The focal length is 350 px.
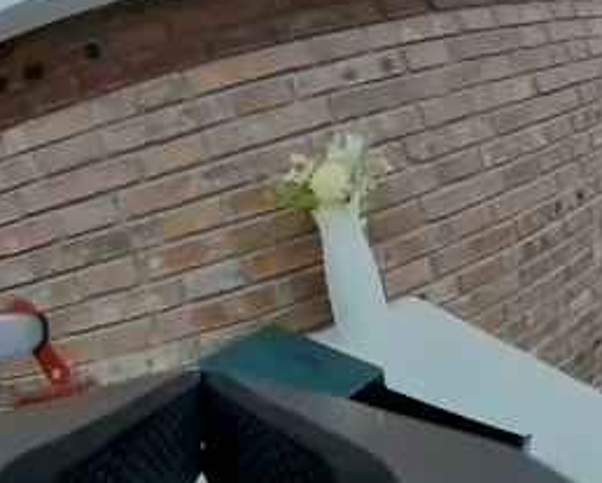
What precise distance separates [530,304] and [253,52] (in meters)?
0.869

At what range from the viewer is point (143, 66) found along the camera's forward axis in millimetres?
528

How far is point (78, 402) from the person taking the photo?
0.249 feet

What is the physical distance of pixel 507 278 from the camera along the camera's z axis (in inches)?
32.17

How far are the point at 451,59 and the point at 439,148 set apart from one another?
19.7 centimetres

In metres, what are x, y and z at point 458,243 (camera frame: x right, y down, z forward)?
(0.336, 0.009, 0.759)

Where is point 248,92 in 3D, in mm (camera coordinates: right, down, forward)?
(-86, -266, 589)

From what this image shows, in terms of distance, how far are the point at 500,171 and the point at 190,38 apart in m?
0.711

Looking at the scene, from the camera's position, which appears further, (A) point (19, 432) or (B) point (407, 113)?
(B) point (407, 113)

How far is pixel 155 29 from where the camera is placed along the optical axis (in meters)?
0.522

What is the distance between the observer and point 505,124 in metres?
0.761

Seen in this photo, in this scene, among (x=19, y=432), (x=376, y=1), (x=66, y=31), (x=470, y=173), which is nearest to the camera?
(x=19, y=432)

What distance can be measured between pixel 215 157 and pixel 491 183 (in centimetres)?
59.7

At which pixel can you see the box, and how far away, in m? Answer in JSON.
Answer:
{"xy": [283, 360], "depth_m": 0.491}

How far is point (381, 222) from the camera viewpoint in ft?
2.291

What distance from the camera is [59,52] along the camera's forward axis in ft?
1.561

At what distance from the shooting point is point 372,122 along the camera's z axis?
66.5 centimetres

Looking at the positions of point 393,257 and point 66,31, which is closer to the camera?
point 66,31
